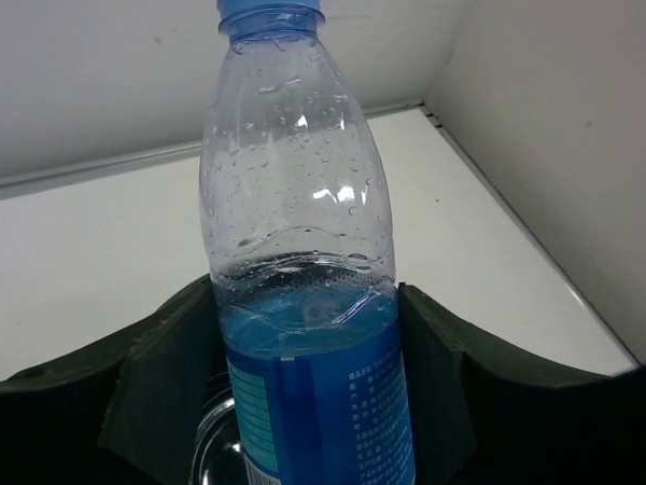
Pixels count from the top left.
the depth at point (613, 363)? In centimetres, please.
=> 54.8 cm.
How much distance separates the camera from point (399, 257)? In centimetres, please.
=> 56.9 cm.
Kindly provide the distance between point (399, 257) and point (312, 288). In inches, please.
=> 18.2 in.
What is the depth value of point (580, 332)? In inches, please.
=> 22.2 in.
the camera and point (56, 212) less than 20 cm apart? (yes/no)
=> No.
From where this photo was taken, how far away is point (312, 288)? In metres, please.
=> 0.119 m.
